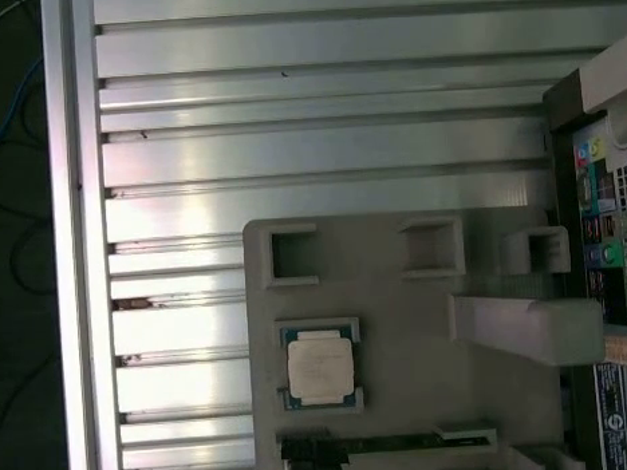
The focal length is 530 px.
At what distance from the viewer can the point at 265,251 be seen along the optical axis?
0.331m

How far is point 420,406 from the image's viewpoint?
367 millimetres

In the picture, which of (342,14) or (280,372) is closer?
(280,372)

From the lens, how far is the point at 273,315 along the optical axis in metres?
0.363

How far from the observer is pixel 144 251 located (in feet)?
1.204

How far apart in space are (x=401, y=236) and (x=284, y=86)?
13.6 centimetres

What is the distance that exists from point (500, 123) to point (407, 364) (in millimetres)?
186

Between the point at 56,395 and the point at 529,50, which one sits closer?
the point at 529,50

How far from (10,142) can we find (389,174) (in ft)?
3.521

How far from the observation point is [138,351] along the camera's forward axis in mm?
360

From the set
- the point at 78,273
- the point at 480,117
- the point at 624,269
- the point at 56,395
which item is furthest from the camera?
the point at 56,395

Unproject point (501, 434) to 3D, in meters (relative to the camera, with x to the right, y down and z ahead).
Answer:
(0.131, 0.139, 0.370)

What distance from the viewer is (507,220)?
38.4 centimetres

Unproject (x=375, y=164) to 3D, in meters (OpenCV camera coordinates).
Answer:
(0.044, -0.050, 0.385)

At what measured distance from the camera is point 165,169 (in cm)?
37.2

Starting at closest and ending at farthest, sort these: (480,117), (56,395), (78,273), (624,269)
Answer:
1. (624,269)
2. (78,273)
3. (480,117)
4. (56,395)

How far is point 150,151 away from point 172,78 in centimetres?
5.6

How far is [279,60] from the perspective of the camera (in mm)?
386

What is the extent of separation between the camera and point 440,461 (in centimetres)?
36.4

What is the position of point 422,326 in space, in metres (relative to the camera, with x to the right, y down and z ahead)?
(0.076, 0.064, 0.372)

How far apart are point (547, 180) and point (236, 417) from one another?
0.917 feet

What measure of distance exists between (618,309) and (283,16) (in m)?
0.301

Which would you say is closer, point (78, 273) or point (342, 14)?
point (78, 273)
